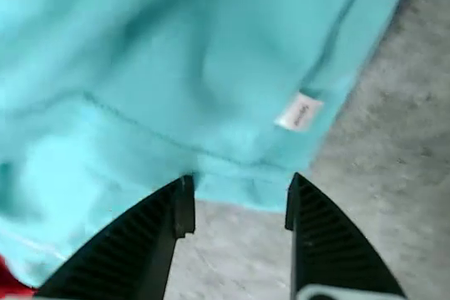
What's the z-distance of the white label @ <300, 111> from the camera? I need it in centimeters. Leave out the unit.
13.8
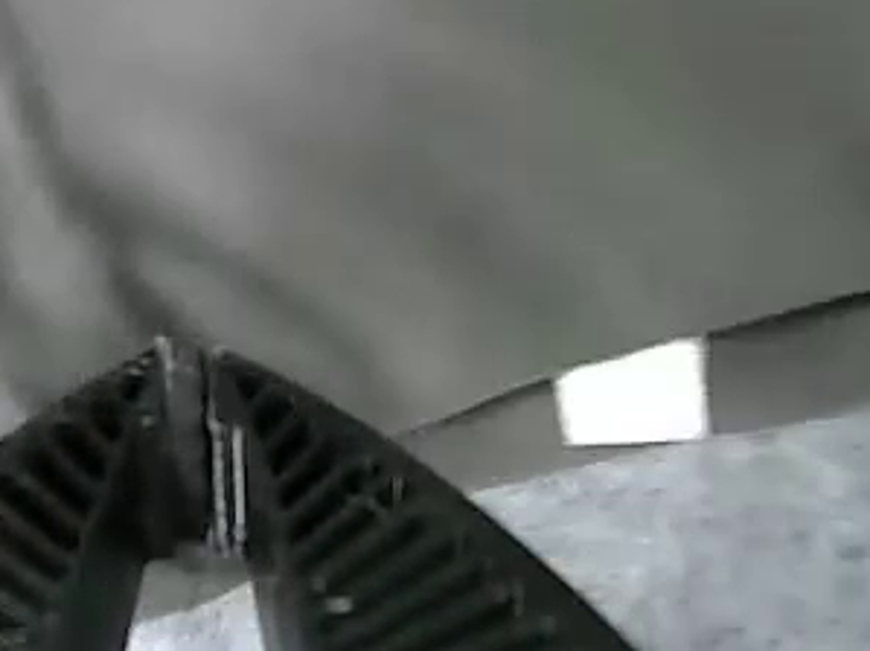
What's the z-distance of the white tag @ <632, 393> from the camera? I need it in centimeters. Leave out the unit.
14.8
